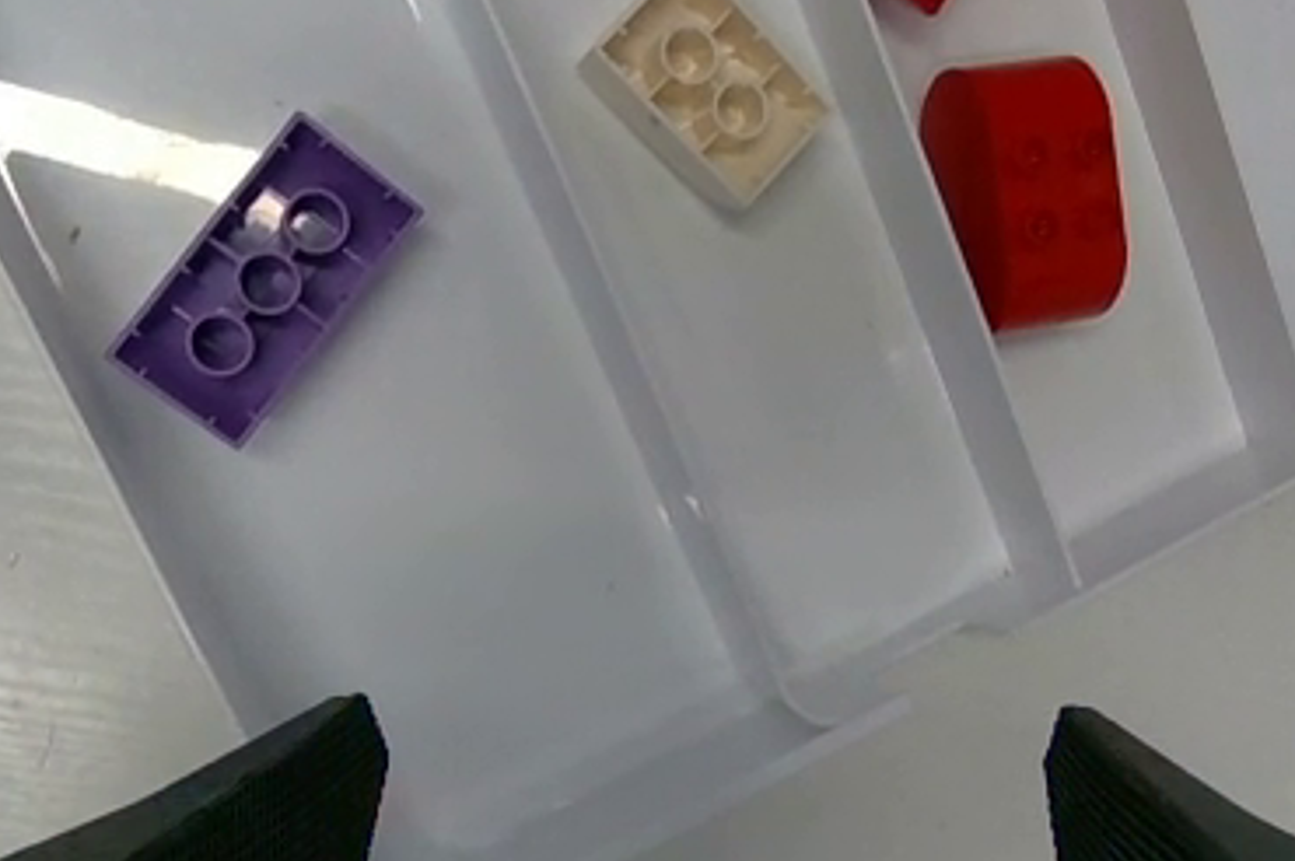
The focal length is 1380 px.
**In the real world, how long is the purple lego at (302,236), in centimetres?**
6.3

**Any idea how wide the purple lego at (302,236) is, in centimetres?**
3.2

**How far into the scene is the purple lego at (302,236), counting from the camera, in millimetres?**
284

